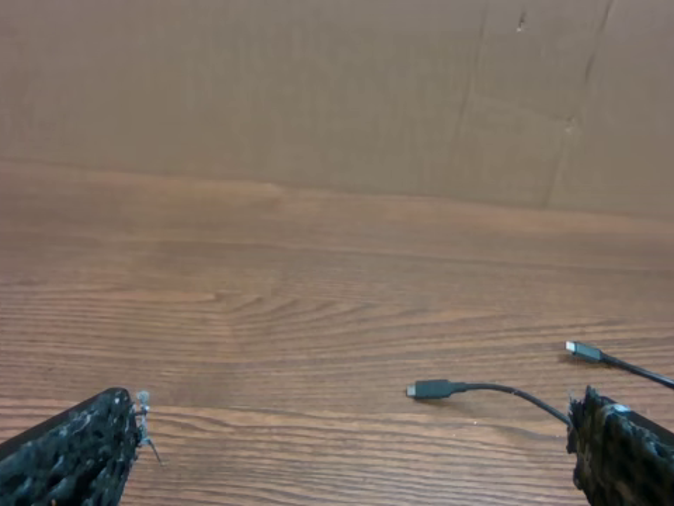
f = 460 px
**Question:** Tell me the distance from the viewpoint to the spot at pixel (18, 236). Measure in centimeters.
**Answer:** 45.9

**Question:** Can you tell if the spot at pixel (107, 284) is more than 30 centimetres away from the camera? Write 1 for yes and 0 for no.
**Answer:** 1

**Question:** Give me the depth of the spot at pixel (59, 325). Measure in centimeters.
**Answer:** 35.5

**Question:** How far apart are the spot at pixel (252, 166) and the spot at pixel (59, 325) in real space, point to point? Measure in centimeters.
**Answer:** 32.3

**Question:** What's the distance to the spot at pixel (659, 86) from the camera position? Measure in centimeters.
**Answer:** 55.1

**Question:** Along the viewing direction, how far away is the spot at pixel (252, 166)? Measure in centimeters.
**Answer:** 61.3

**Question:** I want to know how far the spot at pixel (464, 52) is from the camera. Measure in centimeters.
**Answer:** 53.9

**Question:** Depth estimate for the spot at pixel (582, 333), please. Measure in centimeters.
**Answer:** 39.1

